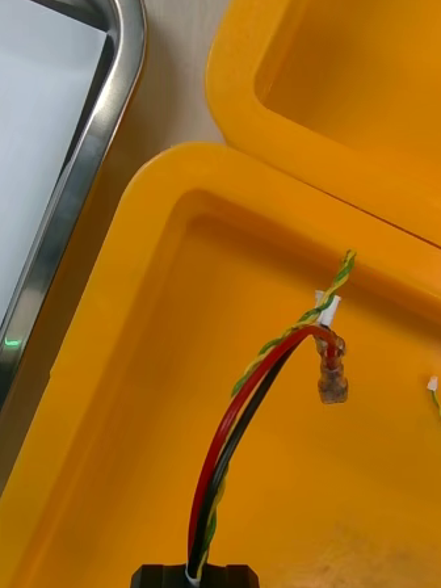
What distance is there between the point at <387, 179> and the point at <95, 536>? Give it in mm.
211
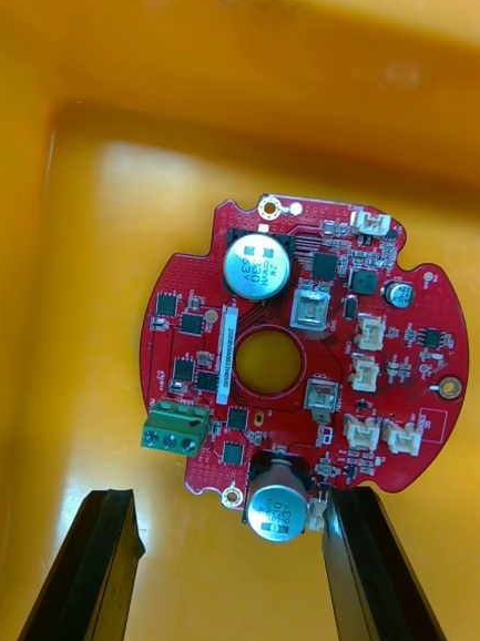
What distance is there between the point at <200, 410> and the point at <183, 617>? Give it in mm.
75
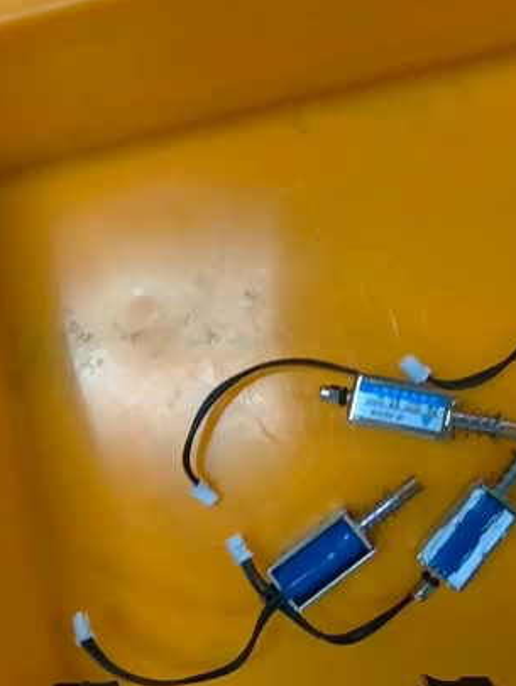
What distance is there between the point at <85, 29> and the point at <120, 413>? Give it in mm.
110
